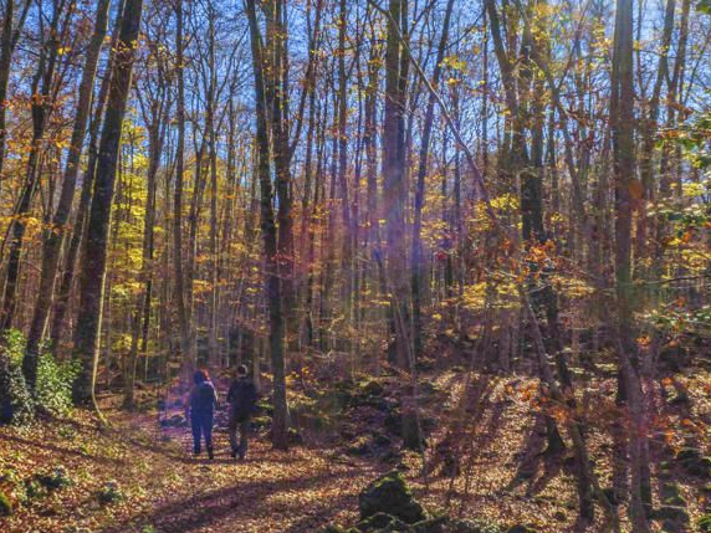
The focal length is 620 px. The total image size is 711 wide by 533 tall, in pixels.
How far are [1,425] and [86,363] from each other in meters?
2.94

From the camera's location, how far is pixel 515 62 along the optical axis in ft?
22.1

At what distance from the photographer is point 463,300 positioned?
12859mm

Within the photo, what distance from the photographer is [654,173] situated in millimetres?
6228

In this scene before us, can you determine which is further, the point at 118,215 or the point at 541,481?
the point at 118,215

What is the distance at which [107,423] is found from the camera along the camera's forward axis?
38.0 ft

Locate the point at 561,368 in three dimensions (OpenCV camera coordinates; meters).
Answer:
(2.91, 1.42, 8.75)

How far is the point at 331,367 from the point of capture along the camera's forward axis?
20023 millimetres

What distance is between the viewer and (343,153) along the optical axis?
23488 millimetres

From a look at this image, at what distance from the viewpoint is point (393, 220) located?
497 inches

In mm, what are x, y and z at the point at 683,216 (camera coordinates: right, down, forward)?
(2767, -426, 5092)

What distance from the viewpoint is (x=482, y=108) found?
15151mm

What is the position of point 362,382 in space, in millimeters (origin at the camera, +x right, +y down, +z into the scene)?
(236, 3457, 19045)

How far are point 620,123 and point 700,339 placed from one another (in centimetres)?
1737

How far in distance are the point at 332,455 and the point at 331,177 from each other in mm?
14540

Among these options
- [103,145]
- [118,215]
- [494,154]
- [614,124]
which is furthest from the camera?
[118,215]

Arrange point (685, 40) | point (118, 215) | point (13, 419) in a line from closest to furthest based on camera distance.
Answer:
point (13, 419) < point (685, 40) < point (118, 215)

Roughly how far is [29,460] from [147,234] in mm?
16664

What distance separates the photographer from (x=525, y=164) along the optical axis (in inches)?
347

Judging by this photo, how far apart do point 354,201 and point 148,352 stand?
1000 centimetres

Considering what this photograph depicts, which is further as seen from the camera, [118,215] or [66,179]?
[118,215]

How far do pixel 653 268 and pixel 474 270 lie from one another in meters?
1.95

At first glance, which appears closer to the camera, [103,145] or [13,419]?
[13,419]
